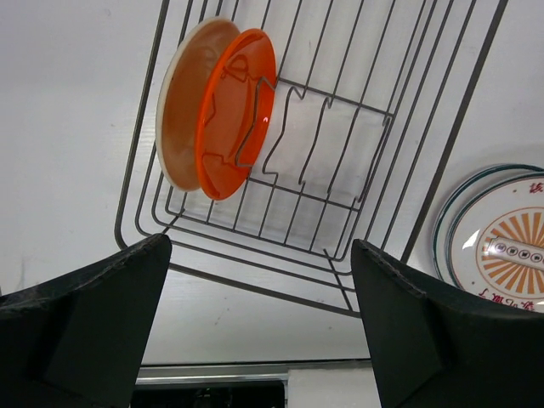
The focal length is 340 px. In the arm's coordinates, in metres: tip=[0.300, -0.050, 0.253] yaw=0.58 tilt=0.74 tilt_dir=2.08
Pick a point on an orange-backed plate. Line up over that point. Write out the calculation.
Orange-backed plate: at (195, 59)
Spot straight below the gripper: (255, 191)
Error right in the picture ≈ -0.045 m
Error up in the picture ≈ 0.111 m
Picture right, in the arm's axes = (cos(yaw), sin(yaw)) = (cos(0.58), sin(0.58)) = (0.836, 0.548)
Picture up, in the arm's axes = (-sin(yaw), cos(yaw)) = (-0.548, 0.836)
Move = error right · picture right + error up · picture up = -0.045 · (0.836, 0.548) + 0.111 · (-0.548, 0.836) = (-0.098, 0.068) m
Target = tip + move = (0.300, -0.050) + (-0.098, 0.068) = (0.202, 0.018) m
Distance to move = √((-0.098)² + 0.068²) = 0.119 m
Lined up before moving (within 0.02 m)? 0.119 ≥ 0.02, so no
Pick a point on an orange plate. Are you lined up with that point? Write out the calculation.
Orange plate: at (248, 59)
Spot straight below the gripper: (255, 191)
Error right in the picture ≈ -0.007 m
Error up in the picture ≈ 0.121 m
Picture right, in the arm's axes = (cos(yaw), sin(yaw)) = (cos(0.58), sin(0.58)) = (0.836, 0.548)
Picture up, in the arm's axes = (-sin(yaw), cos(yaw)) = (-0.548, 0.836)
Move = error right · picture right + error up · picture up = -0.007 · (0.836, 0.548) + 0.121 · (-0.548, 0.836) = (-0.072, 0.097) m
Target = tip + move = (0.300, -0.050) + (-0.072, 0.097) = (0.228, 0.047) m
Distance to move = √((-0.072)² + 0.097²) = 0.121 m
Lined up (within 0.02 m)? 0.121 ≥ 0.02, so no
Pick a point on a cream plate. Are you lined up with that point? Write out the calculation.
Cream plate: at (495, 237)
Spot straight below the gripper: (255, 191)
Error right in the picture ≈ 0.288 m
Error up in the picture ≈ -0.056 m
Picture right, in the arm's axes = (cos(yaw), sin(yaw)) = (cos(0.58), sin(0.58)) = (0.836, 0.548)
Picture up, in the arm's axes = (-sin(yaw), cos(yaw)) = (-0.548, 0.836)
Move = error right · picture right + error up · picture up = 0.288 · (0.836, 0.548) + (-0.056) · (-0.548, 0.836) = (0.271, 0.111) m
Target = tip + move = (0.300, -0.050) + (0.271, 0.111) = (0.571, 0.061) m
Distance to move = √(0.271² + 0.111²) = 0.293 m
Lined up (within 0.02 m)? 0.293 ≥ 0.02, so no
